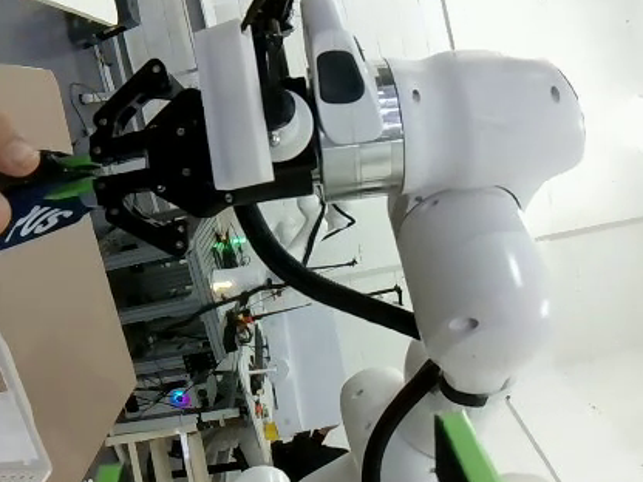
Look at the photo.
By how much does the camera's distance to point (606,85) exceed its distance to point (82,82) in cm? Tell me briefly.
Roughly 51 cm farther from the camera.
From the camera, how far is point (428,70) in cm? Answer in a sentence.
That's 33 cm.
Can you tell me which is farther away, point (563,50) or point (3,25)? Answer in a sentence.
Point (563,50) is the farther one.
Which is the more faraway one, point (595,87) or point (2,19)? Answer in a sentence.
That's point (595,87).
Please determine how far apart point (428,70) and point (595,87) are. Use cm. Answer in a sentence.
I get 366 cm.
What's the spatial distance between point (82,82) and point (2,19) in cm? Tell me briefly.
Somewhere around 92 cm.
